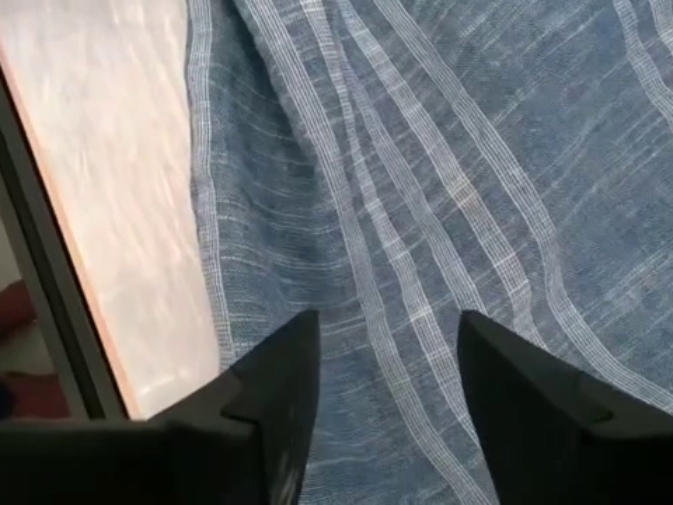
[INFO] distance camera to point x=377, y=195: 18 centimetres
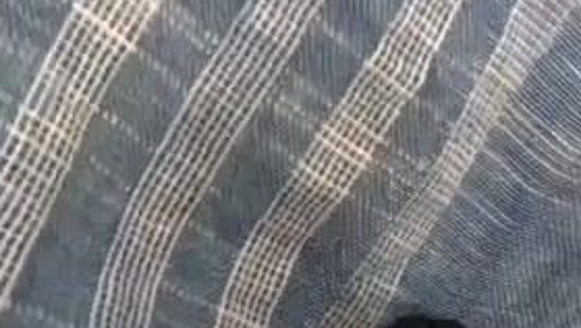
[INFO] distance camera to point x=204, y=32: 9 centimetres
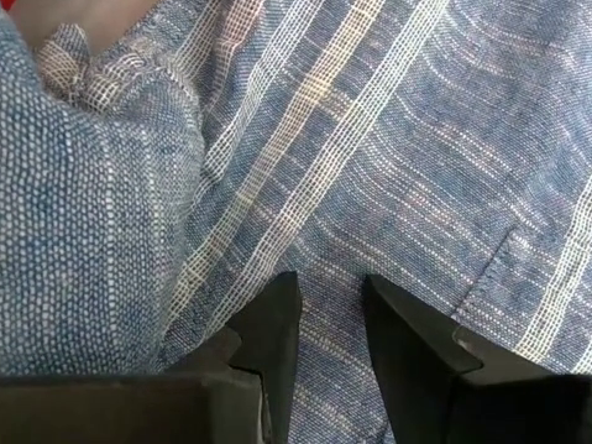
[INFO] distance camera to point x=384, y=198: 11 centimetres
